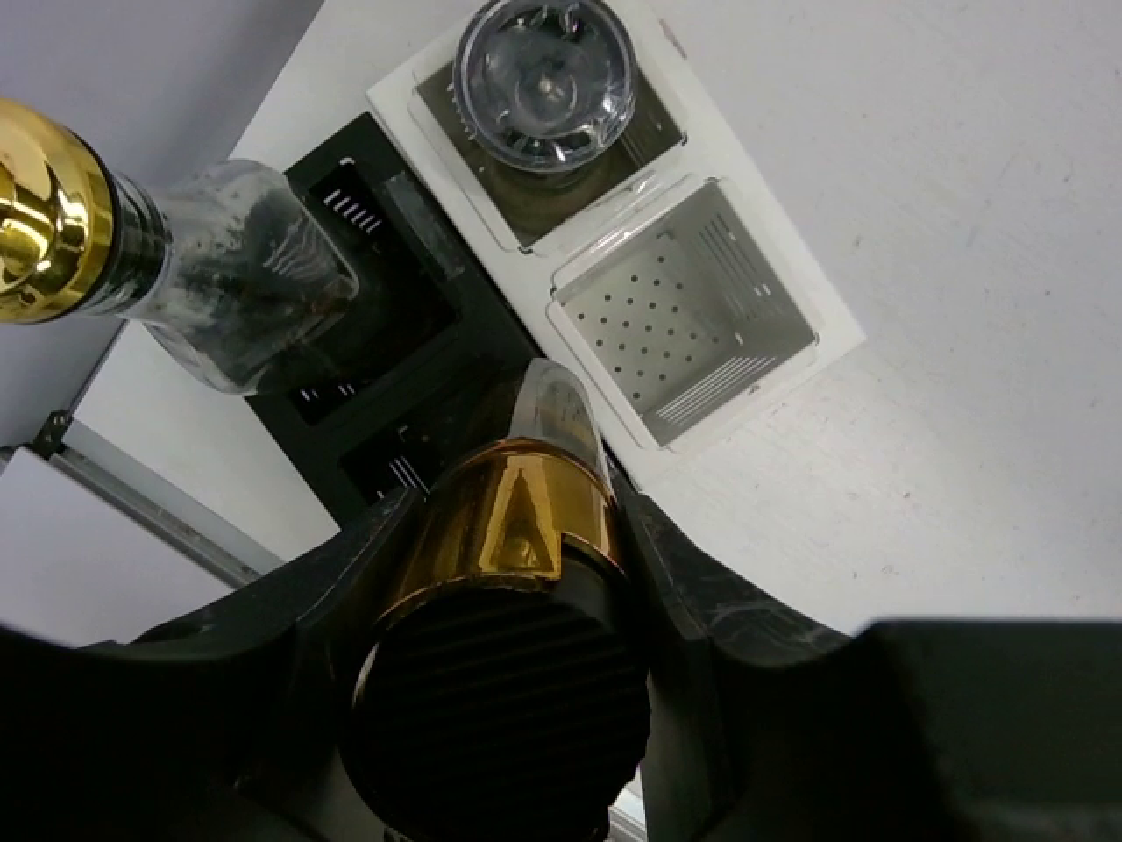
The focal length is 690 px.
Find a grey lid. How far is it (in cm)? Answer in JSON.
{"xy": [542, 67], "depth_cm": 23.1}
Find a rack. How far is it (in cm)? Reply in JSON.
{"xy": [395, 307], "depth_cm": 26.9}
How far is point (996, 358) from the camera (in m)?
0.392
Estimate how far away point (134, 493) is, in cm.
42.2
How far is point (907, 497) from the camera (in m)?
0.401
